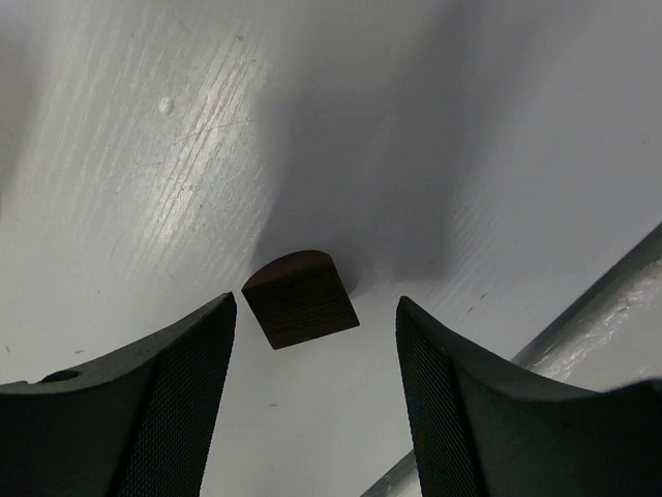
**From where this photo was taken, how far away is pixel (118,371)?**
approximately 7.6 cm

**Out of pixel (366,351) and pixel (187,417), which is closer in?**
pixel (187,417)

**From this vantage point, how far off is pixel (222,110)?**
approximately 13.2 cm

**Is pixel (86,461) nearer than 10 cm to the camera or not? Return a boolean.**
true

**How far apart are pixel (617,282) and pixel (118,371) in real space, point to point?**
approximately 17.3 cm

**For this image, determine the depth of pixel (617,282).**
approximately 15.7 cm

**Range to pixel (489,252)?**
approximately 15.2 cm

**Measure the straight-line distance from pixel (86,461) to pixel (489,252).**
approximately 13.7 cm

